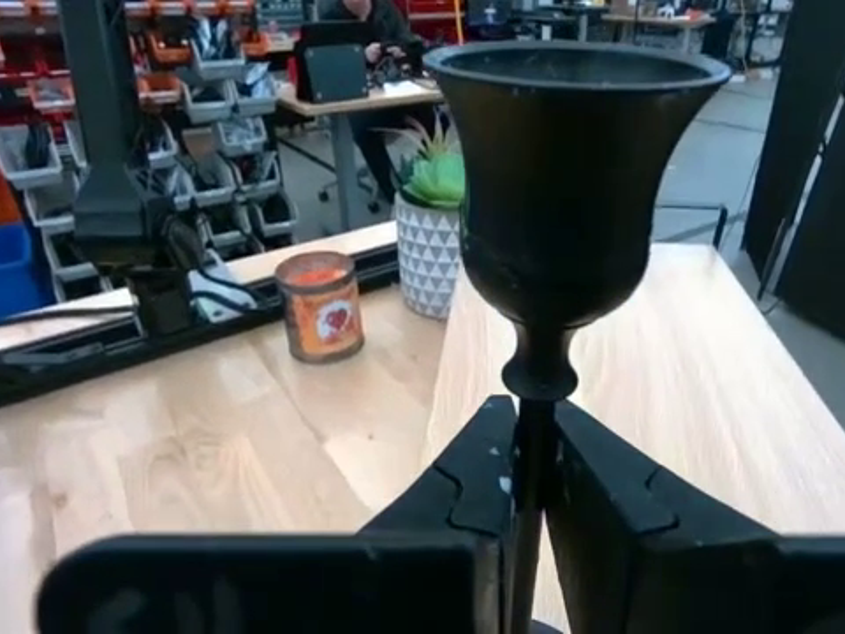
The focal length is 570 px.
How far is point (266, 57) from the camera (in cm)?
200.9
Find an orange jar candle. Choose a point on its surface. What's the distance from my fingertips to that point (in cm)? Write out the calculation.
Where the fingertips would meet: at (522, 417), depth ≈ 10.9 cm
Orange jar candle: at (317, 284), depth ≈ 52.4 cm
Forward = object depth - fingertip depth = 52.4 - 10.9 = 41.5 cm
Right of the fingertips ≈ -14.9 cm
Down from the fingertips ≈ -5.2 cm
Straight-line distance = √(forward² + right² + down²) = √(41.5² + (-14.9)² + (-5.2)²) = 44.4 cm
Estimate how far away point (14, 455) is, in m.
0.457
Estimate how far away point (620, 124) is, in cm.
6.9
